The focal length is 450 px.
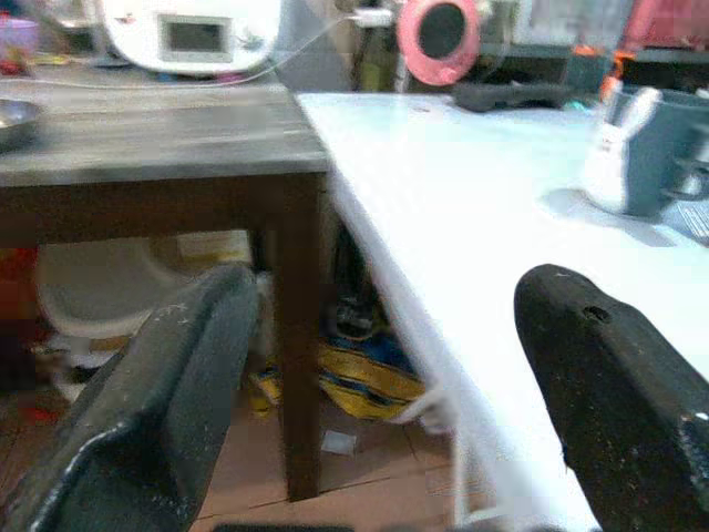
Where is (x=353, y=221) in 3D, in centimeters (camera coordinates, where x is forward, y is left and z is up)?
(41.8, 0.4, 3.8)

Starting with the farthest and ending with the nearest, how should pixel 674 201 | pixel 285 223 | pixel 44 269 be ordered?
pixel 44 269
pixel 285 223
pixel 674 201

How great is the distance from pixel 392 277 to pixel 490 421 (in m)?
0.138

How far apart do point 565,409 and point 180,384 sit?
6.6 cm

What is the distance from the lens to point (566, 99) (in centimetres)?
75.8

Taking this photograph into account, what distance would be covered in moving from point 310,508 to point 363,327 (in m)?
0.375

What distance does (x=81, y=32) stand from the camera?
2.744ft

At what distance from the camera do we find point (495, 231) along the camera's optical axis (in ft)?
1.121

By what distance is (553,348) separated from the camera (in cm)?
8.4

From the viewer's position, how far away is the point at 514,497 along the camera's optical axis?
0.183 meters

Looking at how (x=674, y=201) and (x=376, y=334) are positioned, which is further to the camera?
(x=376, y=334)

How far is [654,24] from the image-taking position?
897 mm

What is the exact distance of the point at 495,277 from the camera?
0.279 metres

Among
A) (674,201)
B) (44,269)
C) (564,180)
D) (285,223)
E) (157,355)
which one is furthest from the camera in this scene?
(44,269)

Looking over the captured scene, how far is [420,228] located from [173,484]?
0.289 m

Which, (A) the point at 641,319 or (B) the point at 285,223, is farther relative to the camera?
(B) the point at 285,223

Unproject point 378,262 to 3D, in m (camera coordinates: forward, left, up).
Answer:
(0.352, -0.016, 0.000)

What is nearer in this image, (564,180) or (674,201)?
(674,201)

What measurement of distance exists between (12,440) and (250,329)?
1.170 m

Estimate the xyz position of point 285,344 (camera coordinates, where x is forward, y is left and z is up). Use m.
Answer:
(0.629, 0.102, -0.115)

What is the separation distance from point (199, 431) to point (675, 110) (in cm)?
37.9

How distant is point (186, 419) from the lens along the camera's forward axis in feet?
0.210

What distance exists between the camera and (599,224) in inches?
14.20
